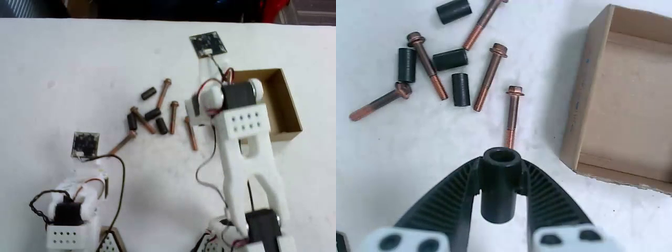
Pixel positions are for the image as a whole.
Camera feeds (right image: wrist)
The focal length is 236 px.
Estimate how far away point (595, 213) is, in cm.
26.9
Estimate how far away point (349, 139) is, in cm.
26.7
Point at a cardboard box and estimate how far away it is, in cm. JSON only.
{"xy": [587, 89], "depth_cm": 21.6}
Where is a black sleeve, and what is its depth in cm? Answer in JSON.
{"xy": [497, 195], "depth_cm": 12.4}
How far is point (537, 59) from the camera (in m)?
0.26
